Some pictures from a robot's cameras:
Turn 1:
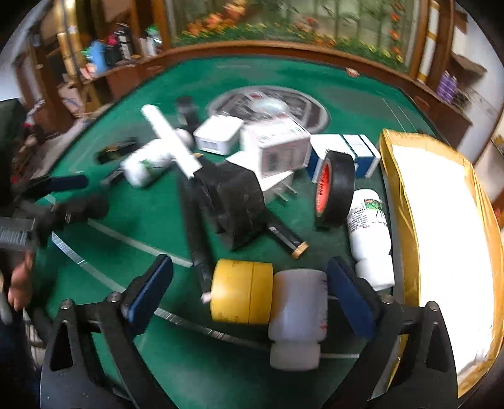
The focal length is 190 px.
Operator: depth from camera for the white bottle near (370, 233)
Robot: 119 mm.
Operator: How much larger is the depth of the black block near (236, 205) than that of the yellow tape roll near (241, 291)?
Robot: 25 mm.
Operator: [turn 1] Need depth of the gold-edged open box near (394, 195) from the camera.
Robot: 141 mm.
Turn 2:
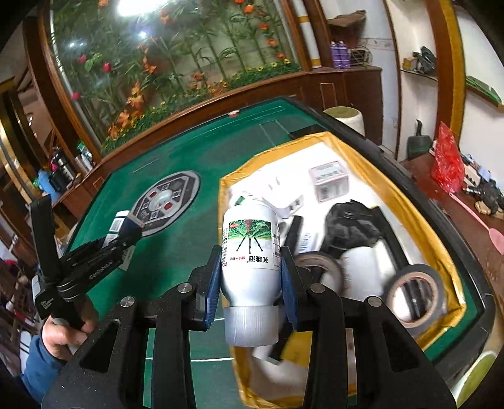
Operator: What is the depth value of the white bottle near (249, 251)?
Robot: 95 mm.
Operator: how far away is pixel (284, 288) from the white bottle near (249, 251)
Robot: 26 mm.
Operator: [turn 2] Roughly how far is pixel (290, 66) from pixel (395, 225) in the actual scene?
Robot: 1390 mm.
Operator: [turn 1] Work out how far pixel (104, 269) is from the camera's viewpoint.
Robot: 138 mm.
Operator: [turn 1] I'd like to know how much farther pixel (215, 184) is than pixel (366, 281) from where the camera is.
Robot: 42 mm.
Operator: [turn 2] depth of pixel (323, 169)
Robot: 223 mm.
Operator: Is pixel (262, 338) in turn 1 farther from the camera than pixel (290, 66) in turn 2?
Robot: No.
